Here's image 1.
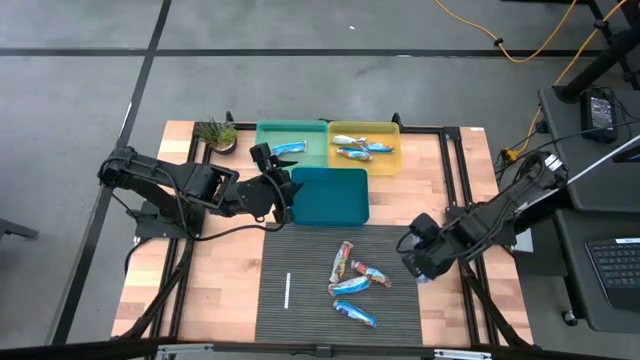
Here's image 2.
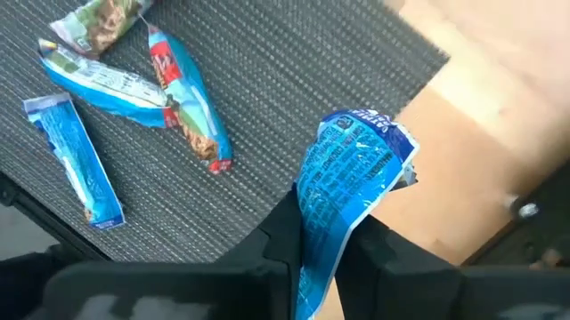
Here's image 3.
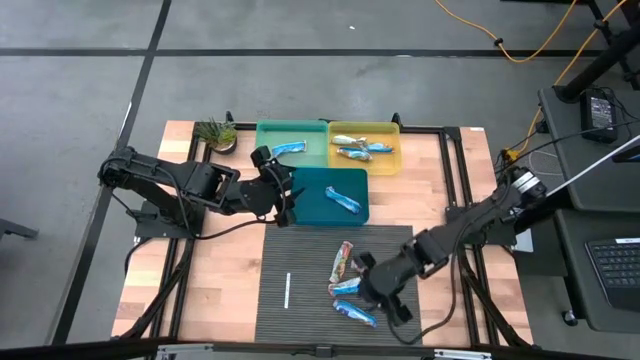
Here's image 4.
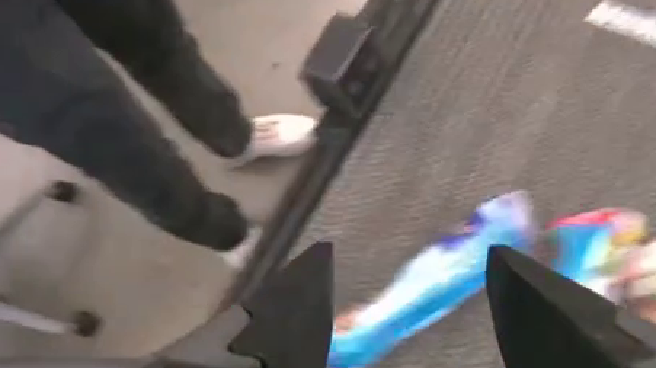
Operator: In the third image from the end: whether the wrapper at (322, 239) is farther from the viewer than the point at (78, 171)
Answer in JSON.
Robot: {"answer": false}
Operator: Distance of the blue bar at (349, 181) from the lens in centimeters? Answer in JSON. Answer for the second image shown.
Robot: {"answer_cm": 8}
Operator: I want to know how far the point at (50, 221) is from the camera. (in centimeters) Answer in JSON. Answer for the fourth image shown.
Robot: {"answer_cm": 134}
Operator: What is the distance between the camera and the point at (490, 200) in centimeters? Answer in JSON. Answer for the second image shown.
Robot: {"answer_cm": 25}
